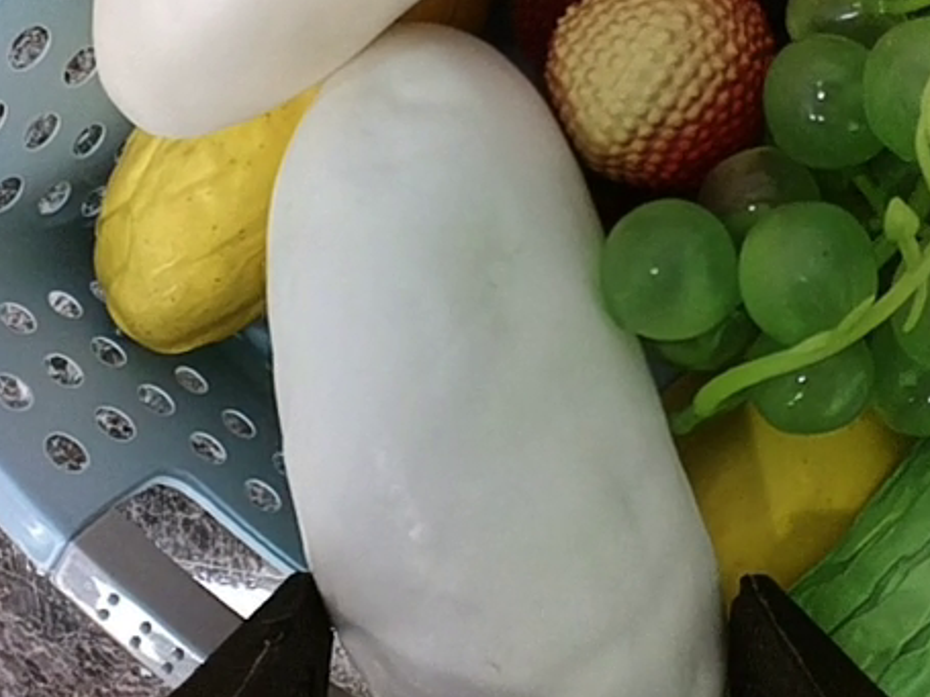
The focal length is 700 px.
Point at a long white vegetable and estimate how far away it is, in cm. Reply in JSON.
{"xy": [509, 548], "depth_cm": 7.5}
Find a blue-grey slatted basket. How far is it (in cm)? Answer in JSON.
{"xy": [54, 420], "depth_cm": 9.8}
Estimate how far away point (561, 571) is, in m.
0.076
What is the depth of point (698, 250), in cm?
8.4
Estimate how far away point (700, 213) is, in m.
0.087
